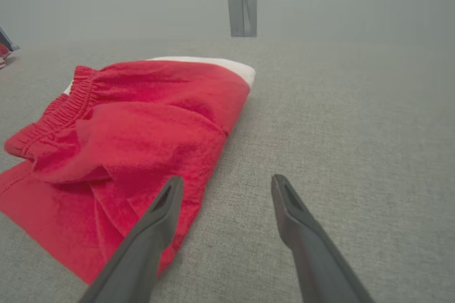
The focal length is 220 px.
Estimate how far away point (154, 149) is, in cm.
13.0
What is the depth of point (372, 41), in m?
0.515
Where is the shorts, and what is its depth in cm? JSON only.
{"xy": [126, 135], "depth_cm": 12.9}
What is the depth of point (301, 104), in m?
0.201
